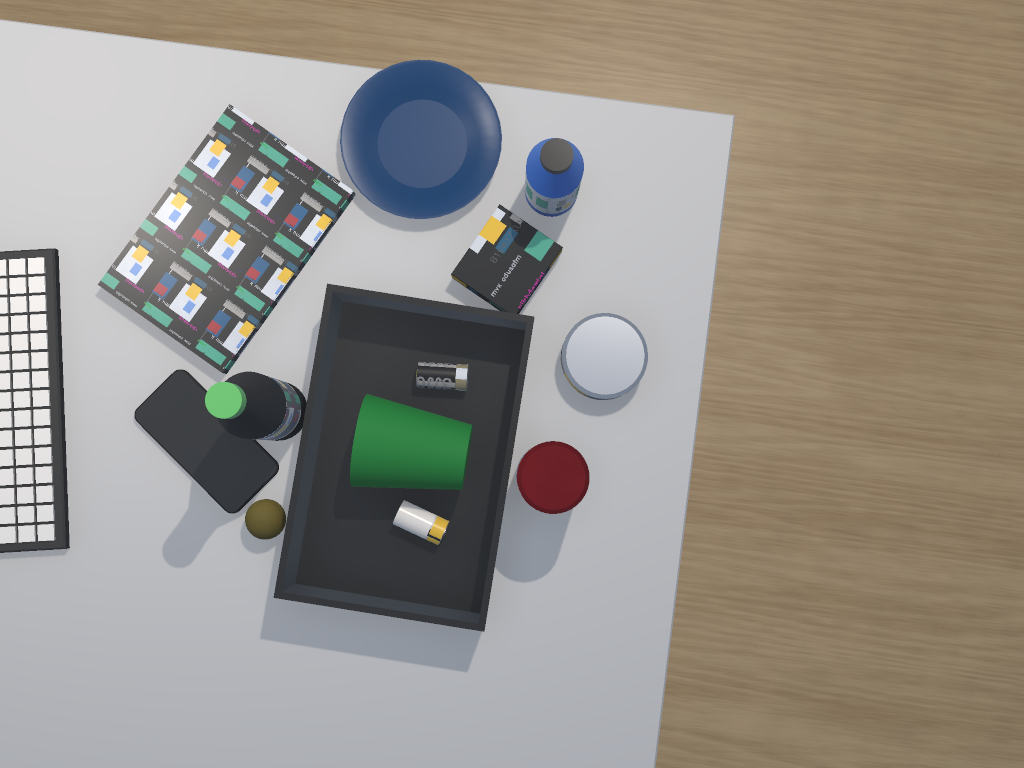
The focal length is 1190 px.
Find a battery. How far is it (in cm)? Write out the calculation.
Location: (421, 522)
Edge pixels: (398, 512), (444, 533)
Size in the image = sqrt((444 - 398)**2 + (533 - 512)**2) = 51 px
Actual size ~ 5.0 cm
Depth = focal length * actual size / size in the image = 1190 * 5.0 / 51 = 116.7 cm
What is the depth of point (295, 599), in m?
1.114
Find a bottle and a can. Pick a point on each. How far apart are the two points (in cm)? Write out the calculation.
Bottle: at (553, 176), depth ~ 109.0 cm
Can: at (552, 477), depth ~ 107.5 cm
Offset in the image plane ~ 27.4 cm
Depth offset = 109.0 - 107.5 = 1.5 cm
Total distance = sqrt(offset in the image plane**2 + depth offset**2) = sqrt(27.4**2 + 1.5**2) = 27.4 cm
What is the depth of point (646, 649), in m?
1.186
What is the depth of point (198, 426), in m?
1.191
